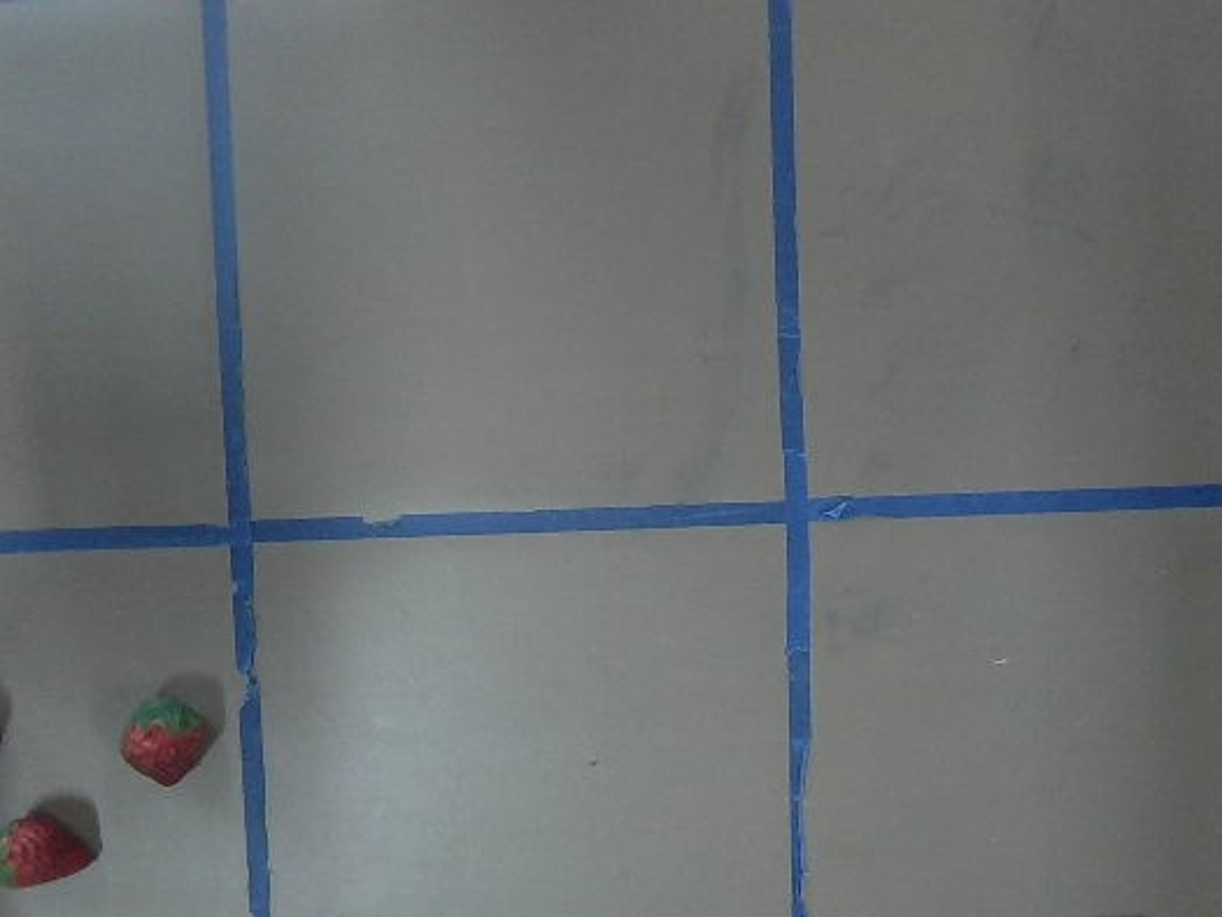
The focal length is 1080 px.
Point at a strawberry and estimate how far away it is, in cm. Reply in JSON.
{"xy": [166, 738], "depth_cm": 45.0}
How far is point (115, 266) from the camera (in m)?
0.464
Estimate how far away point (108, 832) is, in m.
0.479
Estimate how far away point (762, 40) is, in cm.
45.8
